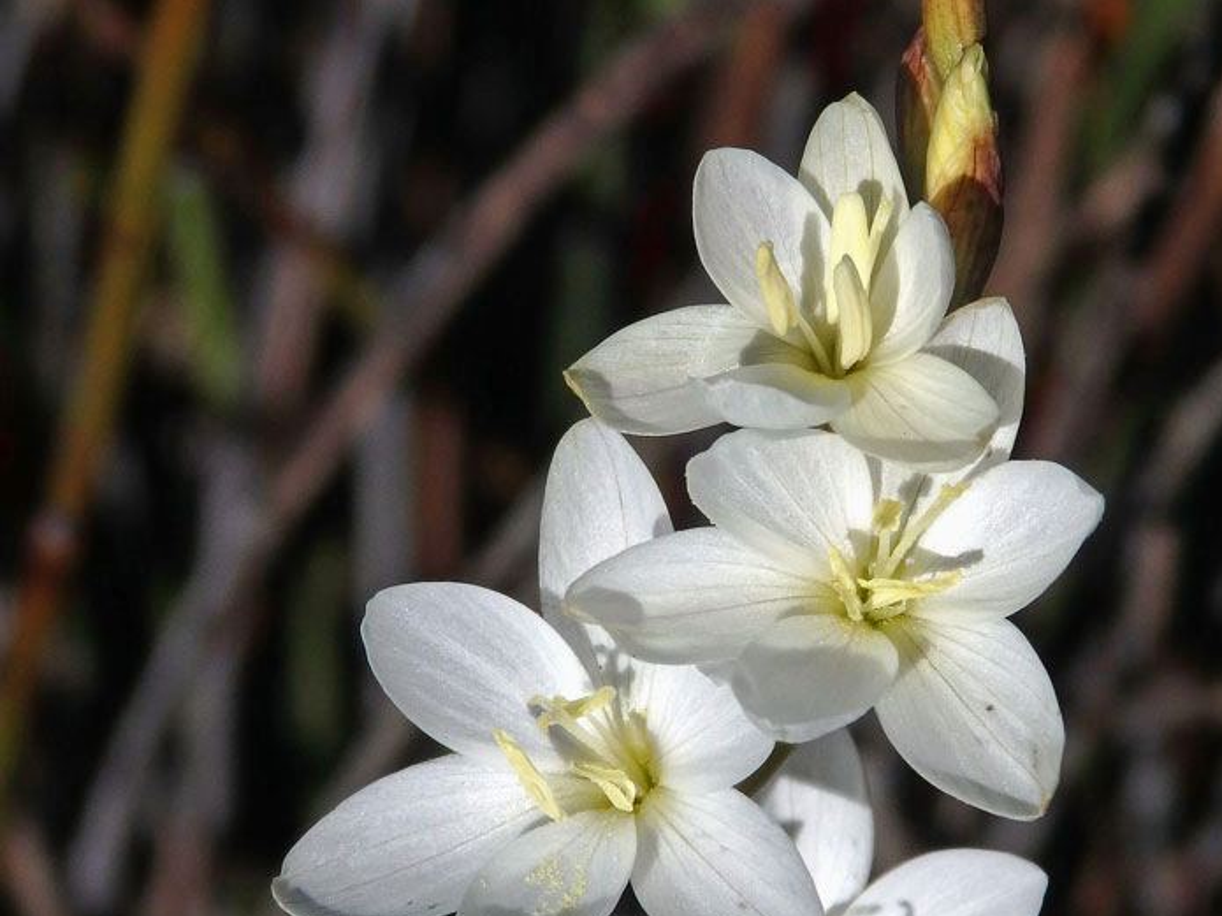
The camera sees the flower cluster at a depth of 12 cm.
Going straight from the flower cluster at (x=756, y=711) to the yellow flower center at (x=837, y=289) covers 2 cm.
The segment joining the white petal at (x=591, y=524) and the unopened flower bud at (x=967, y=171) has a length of 3 cm.
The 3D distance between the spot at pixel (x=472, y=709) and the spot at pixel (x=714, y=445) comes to 2 cm.
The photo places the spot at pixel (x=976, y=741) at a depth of 13 cm.
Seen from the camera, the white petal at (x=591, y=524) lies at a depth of 14 cm.
